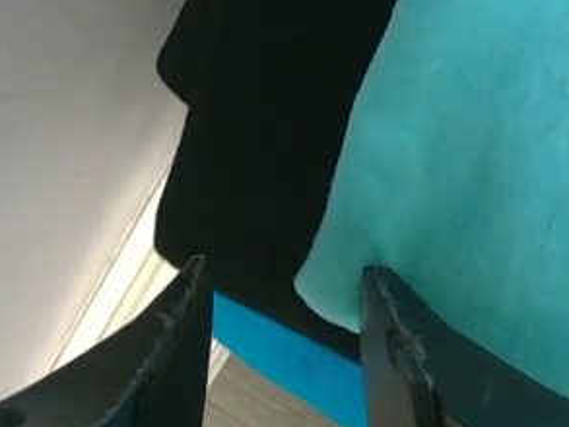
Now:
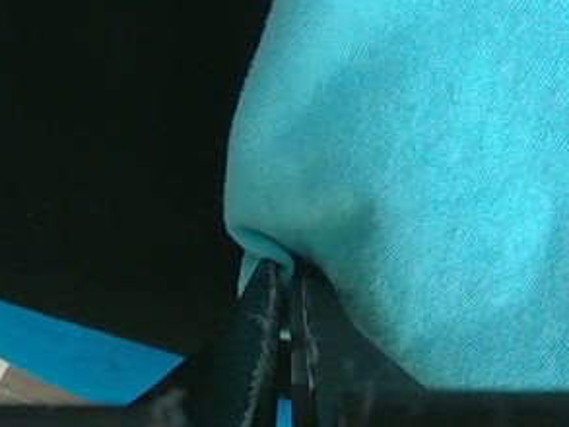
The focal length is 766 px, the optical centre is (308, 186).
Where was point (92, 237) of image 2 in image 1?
[272, 238]
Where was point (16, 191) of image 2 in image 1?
[217, 192]
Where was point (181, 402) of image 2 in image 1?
on the gripper
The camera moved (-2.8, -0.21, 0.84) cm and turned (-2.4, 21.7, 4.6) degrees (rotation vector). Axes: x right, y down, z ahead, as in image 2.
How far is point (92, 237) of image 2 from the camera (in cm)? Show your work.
Match in image 1: (272, 238)
Lens distortion: small
With the camera's turn undone = (272, 238) rotated by (2.4, -21.7, -4.6) degrees = (-35, 224)
Parallax in x = -35 − 92 = -127 px
Pixels from centre = -35 − 308 = -343 px
Depth = (focal length × move right − pixels from centre × move ahead) ÷ parallax = (766 × (-2.8) − (-343) × 0.84) ÷ (-127) = (-2144.8 − (-288.12)) ÷ (-127) = -1856.68 ÷ (-127) = 14.6 cm
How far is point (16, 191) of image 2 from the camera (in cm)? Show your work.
Match in image 1: (217, 192)
Lens distortion: small
With the camera's turn undone = (217, 192) rotated by (2.4, -21.7, -4.6) degrees = (-108, 179)
Parallax in x = -108 − 16 = -124 px
Pixels from centre = -108 − 308 = -416 px
Depth = (focal length × move right − pixels from centre × move ahead) ÷ parallax = (766 × (-2.8) − (-416) × 0.84) ÷ (-124) = (-2144.8 − (-349.44)) ÷ (-124) = -1795.36 ÷ (-124) = 14.5 cm
